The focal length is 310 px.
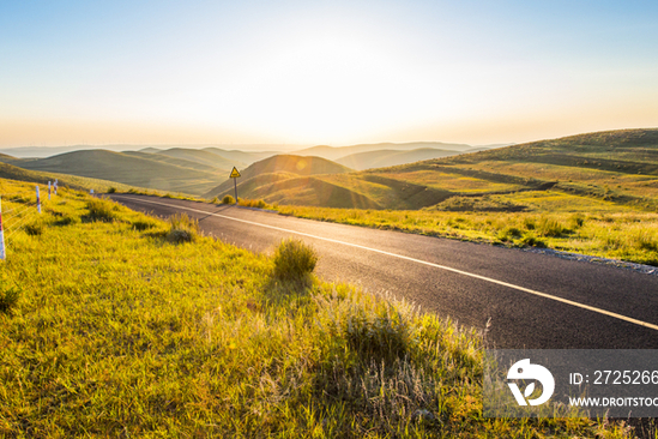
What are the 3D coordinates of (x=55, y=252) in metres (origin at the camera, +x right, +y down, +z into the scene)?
(-5.94, 0.72, 5.99)

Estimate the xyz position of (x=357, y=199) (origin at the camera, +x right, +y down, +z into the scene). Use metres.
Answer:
(4.73, -3.65, 56.79)

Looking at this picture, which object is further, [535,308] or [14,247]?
[14,247]

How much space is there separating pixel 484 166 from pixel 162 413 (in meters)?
89.8

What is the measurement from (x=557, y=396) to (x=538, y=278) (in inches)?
149

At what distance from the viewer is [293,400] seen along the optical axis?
2530 mm

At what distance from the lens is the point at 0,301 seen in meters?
3.53

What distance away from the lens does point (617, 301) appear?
524 cm

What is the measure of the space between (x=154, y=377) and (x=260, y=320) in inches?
45.8

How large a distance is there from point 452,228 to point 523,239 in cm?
302

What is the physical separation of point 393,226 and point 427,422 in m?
10.4

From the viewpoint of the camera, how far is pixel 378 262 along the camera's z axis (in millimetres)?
7401

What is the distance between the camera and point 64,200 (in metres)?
15.8

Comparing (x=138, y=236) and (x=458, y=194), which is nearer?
(x=138, y=236)

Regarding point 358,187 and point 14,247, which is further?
point 358,187

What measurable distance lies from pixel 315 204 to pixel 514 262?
1987 inches

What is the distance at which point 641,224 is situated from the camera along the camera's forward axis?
1342 cm

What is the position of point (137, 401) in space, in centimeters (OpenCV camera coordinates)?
(-158, 149, 239)

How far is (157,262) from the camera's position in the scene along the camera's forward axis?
5900 mm

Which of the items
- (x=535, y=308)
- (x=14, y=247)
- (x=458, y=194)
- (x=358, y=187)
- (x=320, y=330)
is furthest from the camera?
(x=358, y=187)

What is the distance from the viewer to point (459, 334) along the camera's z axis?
381 cm

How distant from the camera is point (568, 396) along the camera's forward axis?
3.04 meters

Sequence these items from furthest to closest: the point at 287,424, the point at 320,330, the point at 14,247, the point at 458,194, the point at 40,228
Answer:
the point at 458,194, the point at 40,228, the point at 14,247, the point at 320,330, the point at 287,424
